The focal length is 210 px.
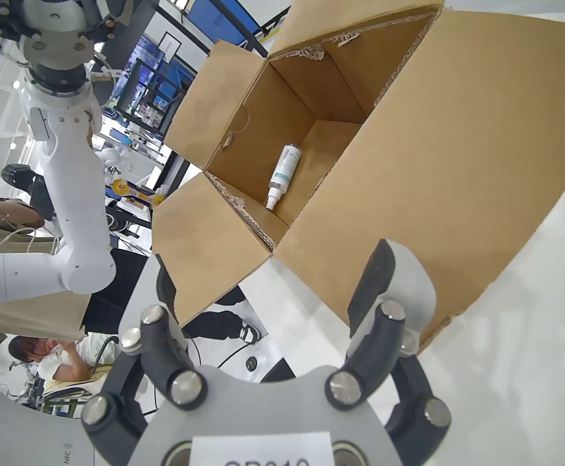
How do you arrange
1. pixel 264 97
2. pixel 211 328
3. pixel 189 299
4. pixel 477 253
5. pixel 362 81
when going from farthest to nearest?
pixel 211 328, pixel 264 97, pixel 362 81, pixel 189 299, pixel 477 253

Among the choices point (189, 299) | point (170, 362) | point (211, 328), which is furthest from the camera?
point (211, 328)

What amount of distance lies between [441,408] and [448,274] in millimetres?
82

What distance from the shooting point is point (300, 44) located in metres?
0.28

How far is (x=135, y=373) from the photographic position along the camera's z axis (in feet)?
0.25

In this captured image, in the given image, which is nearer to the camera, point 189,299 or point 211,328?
point 189,299

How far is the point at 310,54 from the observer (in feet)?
0.92

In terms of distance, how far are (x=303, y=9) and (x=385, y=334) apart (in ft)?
1.43

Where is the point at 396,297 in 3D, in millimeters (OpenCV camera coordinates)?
(44, 23, 77)

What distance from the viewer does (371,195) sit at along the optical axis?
0.476ft

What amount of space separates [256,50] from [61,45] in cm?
74.8

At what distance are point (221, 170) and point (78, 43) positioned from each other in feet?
0.86

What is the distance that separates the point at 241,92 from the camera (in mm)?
392

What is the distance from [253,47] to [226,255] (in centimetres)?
88.3

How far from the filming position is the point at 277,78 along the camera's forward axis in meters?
0.39

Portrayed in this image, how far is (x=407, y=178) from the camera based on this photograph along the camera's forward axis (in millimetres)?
133

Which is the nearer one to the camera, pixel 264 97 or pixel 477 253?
pixel 477 253

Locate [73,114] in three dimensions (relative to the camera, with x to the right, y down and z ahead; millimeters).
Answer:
(-293, -173, 286)

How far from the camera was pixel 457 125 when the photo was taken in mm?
118

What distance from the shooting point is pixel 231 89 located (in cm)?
39.5

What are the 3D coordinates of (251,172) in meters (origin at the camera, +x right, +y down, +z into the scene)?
(-0.054, -0.129, 0.461)

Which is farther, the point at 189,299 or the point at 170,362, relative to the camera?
the point at 189,299

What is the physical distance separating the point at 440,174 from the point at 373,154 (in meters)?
0.04
